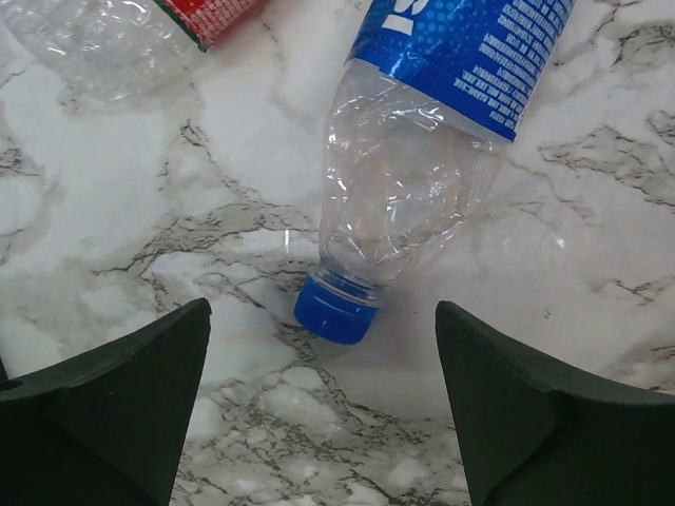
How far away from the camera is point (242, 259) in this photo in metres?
0.183

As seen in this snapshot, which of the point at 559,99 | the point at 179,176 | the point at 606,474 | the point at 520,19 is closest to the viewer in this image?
the point at 606,474

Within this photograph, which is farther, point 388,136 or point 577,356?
point 577,356

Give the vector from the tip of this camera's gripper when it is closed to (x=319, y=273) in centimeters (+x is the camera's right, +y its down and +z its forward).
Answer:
(-0.1, -1.3, 0.5)

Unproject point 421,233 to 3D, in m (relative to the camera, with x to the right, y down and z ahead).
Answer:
(0.031, -0.009, 0.159)

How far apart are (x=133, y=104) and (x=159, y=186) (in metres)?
0.039

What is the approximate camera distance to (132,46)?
0.184 metres

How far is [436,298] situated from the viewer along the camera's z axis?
6.85 inches

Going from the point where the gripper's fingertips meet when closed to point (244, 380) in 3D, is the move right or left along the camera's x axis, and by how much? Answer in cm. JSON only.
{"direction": "left", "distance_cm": 3.7}

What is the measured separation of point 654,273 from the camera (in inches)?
6.40

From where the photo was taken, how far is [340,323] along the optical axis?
15.0 cm

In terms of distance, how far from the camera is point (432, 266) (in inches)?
6.82

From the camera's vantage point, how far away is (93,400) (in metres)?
0.078

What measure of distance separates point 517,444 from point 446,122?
0.099 metres

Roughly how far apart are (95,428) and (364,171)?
10.8cm

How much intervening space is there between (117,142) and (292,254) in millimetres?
96

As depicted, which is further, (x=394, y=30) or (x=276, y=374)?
(x=276, y=374)

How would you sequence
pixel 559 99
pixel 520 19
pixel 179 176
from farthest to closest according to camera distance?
pixel 179 176, pixel 559 99, pixel 520 19

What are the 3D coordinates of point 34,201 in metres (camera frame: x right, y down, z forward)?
(-0.146, -0.027, 0.195)

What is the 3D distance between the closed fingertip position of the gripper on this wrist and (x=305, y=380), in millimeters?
50

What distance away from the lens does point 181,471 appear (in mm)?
193

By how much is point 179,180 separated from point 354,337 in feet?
0.346

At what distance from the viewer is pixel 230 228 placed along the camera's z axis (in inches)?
7.21

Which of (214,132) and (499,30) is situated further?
(214,132)

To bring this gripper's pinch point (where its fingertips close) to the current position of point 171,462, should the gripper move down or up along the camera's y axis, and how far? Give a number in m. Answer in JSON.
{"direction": "down", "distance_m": 0.038}

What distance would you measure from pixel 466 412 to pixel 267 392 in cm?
10.1

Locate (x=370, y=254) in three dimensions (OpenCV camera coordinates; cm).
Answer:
(1.1, -0.1, 15.3)
